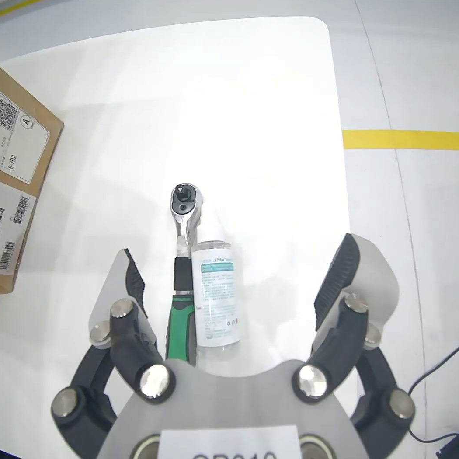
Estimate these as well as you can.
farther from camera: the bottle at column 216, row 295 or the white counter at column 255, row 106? It's the white counter.
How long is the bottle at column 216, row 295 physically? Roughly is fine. About 159 millimetres.
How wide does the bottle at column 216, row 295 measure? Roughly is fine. 36 millimetres
